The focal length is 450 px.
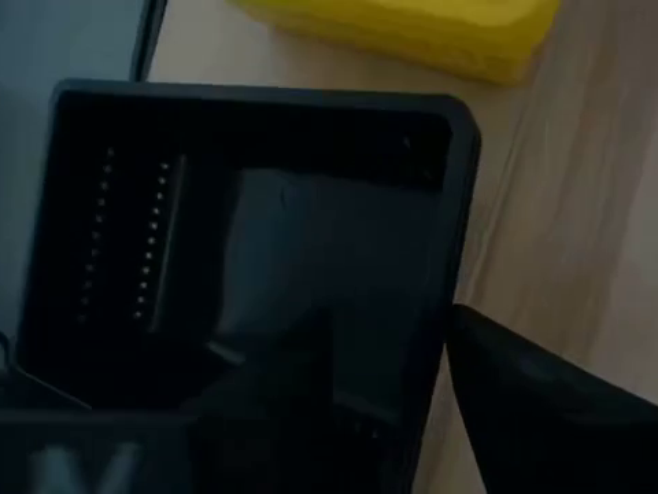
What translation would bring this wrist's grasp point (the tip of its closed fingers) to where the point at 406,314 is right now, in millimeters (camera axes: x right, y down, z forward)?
(12, 6, 57)

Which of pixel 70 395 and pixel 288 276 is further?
pixel 288 276

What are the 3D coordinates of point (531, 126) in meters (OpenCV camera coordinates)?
(0.090, -0.053, 0.191)

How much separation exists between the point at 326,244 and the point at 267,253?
0.095 feet

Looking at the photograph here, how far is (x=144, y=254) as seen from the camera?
0.681ft

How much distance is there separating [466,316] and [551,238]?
0.366 feet

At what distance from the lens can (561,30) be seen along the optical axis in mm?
188

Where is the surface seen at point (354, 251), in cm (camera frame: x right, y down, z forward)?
(1.0, 0.2, 17.7)

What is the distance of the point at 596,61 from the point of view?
18.0 cm

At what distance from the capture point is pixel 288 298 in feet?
0.625

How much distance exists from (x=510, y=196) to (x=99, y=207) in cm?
17.5

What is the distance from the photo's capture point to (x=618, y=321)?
17.1 cm

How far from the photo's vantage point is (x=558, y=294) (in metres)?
0.182

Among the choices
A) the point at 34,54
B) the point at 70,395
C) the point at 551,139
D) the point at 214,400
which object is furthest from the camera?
the point at 34,54

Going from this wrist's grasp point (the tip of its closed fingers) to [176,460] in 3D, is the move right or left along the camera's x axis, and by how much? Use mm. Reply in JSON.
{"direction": "left", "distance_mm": 29}

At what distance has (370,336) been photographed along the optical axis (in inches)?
6.77

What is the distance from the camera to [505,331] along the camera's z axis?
87mm

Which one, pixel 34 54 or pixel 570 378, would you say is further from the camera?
pixel 34 54

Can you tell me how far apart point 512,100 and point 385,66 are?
6.0 centimetres

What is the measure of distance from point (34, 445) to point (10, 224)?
0.389 meters

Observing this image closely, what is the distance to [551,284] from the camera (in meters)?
0.183

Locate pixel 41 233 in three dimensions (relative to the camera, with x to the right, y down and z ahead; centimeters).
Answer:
(-10.6, -0.5, 17.0)

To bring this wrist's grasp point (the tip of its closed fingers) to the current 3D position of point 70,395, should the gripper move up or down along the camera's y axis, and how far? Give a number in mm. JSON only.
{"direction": "down", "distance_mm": 31}

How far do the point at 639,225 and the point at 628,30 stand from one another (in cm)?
8.2

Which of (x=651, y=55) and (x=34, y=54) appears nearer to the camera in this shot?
(x=651, y=55)

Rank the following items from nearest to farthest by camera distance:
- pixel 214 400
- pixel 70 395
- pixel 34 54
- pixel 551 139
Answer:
pixel 214 400
pixel 70 395
pixel 551 139
pixel 34 54

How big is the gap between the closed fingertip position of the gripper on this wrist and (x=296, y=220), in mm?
92
